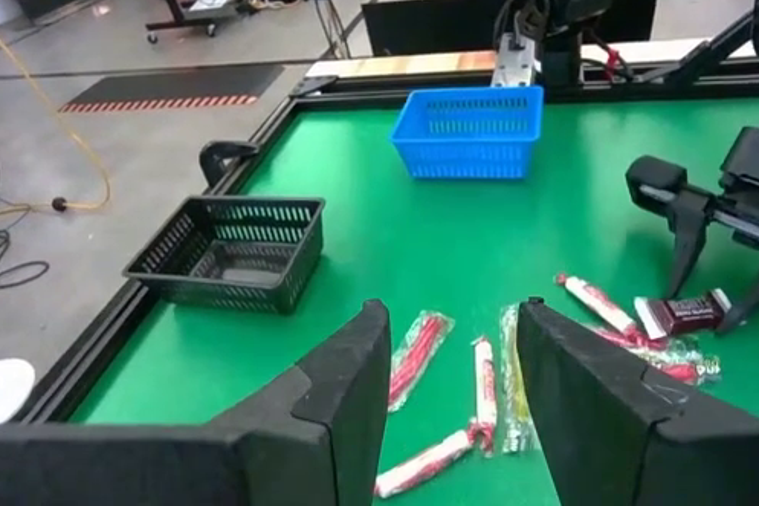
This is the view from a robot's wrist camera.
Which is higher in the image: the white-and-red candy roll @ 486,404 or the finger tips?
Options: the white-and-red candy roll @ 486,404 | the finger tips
the finger tips
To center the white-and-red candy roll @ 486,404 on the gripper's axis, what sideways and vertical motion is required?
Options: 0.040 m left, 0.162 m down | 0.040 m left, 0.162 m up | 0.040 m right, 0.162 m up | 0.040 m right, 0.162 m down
0.040 m right, 0.162 m down
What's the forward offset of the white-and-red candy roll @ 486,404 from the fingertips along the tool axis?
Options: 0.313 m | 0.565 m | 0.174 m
0.174 m
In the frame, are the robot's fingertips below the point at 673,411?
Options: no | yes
no
